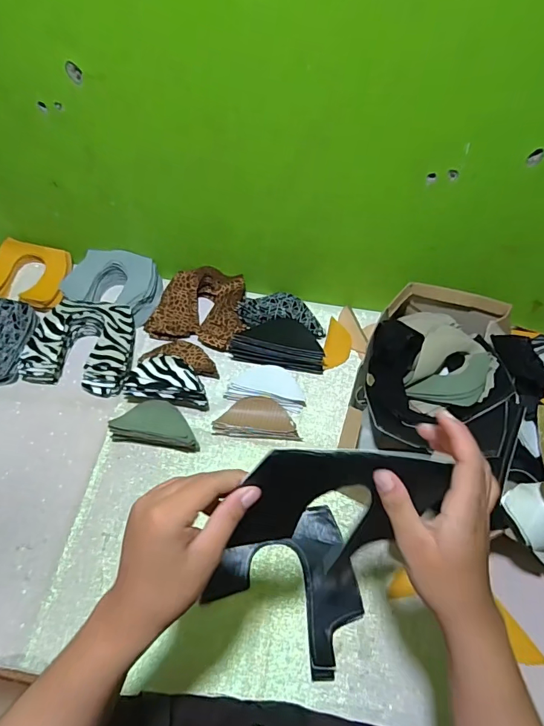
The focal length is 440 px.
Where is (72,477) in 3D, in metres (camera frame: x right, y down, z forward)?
(-0.276, 0.158, 0.605)

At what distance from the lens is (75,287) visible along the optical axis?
75.4cm

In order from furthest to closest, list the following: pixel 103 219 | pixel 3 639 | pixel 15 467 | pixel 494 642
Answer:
pixel 103 219, pixel 15 467, pixel 3 639, pixel 494 642

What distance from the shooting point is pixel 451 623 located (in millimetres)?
293

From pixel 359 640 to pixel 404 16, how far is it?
2.235 ft

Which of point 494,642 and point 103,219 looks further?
point 103,219

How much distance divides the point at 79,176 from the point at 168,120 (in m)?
0.180

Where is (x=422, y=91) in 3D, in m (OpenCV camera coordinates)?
(0.168, -0.304, 0.490)

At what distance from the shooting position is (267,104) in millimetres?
517

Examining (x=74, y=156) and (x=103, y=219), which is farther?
(x=103, y=219)

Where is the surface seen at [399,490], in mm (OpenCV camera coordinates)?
(90, 90, 309)

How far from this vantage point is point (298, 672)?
19.30 inches

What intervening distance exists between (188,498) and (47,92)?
1.808 ft

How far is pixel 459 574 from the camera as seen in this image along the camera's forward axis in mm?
289

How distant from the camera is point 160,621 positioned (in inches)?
10.79

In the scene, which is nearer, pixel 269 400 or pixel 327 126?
pixel 327 126

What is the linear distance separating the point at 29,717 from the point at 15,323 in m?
0.570

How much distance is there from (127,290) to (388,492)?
1.951 feet

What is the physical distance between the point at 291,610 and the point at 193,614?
11.7 cm

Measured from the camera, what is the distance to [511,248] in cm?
61.5

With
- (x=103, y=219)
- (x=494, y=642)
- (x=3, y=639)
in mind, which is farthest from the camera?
(x=103, y=219)

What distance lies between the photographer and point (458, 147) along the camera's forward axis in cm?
51.8

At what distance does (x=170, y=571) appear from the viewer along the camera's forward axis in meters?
0.272
